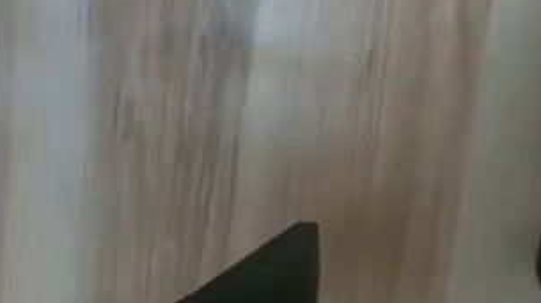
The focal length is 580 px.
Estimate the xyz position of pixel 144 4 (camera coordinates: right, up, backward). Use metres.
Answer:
(-0.024, 0.029, -0.121)

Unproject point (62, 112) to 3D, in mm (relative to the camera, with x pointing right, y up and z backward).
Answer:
(-41, 8, -129)

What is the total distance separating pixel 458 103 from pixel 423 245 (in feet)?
0.096

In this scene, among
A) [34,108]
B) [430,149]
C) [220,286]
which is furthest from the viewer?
[34,108]

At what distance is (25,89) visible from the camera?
0.131 m

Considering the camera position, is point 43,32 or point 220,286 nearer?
point 220,286

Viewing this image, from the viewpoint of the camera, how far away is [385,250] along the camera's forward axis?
0.114 m

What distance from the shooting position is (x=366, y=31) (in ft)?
0.359

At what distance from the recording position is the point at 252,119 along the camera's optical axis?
118 mm

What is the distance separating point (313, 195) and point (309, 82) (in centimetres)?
2.3

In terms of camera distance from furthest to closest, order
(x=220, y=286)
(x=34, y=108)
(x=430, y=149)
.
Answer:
(x=34, y=108), (x=430, y=149), (x=220, y=286)

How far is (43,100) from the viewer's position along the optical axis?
130 mm

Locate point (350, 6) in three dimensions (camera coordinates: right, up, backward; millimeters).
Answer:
(16, 28, -110)

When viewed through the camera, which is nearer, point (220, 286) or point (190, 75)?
point (220, 286)

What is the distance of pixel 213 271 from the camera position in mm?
124

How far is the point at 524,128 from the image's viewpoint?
4.06 inches

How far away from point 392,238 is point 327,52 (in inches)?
1.54

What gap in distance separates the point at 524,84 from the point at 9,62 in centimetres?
10.4

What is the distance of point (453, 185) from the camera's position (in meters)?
0.108

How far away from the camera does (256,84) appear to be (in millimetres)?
117

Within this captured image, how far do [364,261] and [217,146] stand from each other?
38 millimetres

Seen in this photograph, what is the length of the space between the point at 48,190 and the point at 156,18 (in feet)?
0.142
